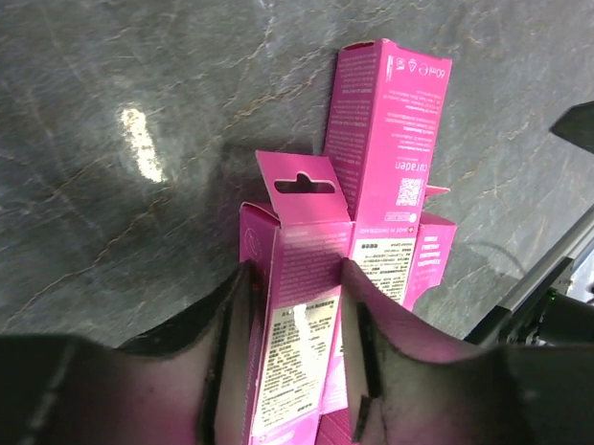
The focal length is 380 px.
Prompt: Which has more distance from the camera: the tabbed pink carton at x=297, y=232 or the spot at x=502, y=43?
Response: I think the spot at x=502, y=43.

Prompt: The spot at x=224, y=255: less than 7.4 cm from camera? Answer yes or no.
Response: No.

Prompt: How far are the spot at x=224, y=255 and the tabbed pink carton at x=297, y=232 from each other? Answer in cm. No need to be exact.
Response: About 4 cm.

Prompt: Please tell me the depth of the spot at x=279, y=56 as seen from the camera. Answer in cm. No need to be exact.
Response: 14 cm from the camera.

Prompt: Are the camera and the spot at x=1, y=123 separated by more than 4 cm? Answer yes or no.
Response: Yes.

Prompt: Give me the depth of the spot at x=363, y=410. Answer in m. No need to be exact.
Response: Roughly 0.07 m.

